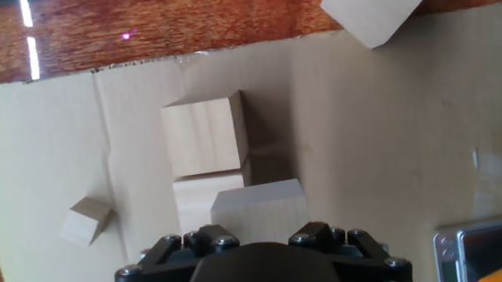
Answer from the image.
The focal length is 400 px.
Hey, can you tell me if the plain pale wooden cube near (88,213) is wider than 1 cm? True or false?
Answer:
true
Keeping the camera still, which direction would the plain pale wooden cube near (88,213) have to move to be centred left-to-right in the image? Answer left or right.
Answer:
right
